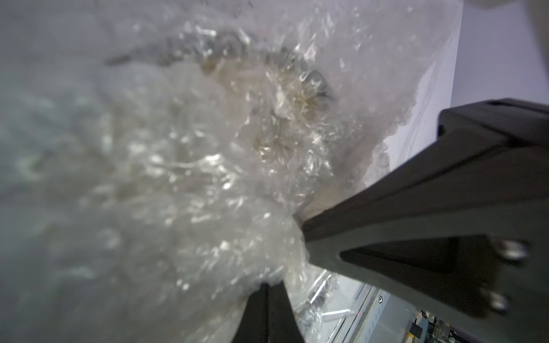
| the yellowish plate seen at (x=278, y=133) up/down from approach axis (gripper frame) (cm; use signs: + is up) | +6.3 |
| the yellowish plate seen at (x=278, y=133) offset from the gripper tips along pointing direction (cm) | 2.0 |
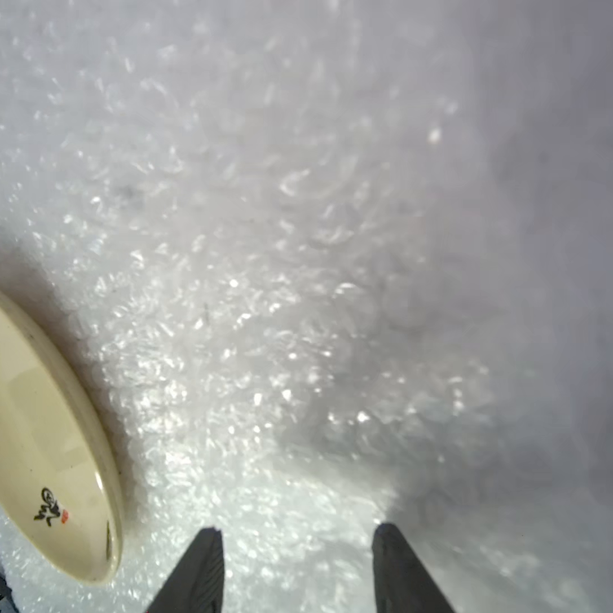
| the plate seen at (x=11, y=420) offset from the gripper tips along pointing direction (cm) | 9.3 |
